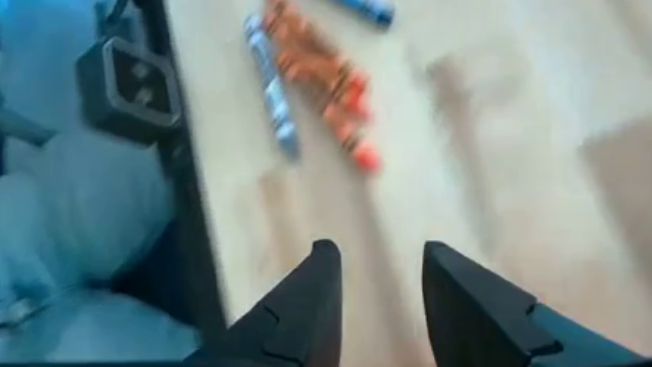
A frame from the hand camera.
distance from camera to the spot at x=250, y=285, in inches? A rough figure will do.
The depth is 10in.
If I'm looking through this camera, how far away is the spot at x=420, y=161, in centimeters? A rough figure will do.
The camera is 22cm from the spot at x=420, y=161.
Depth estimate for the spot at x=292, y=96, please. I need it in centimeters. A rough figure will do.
The spot at x=292, y=96 sits about 26cm away.
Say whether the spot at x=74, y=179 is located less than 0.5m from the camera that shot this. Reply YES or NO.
NO
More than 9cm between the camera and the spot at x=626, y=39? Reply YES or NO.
YES
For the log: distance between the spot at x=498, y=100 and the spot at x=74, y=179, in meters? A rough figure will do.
Approximately 0.59m.
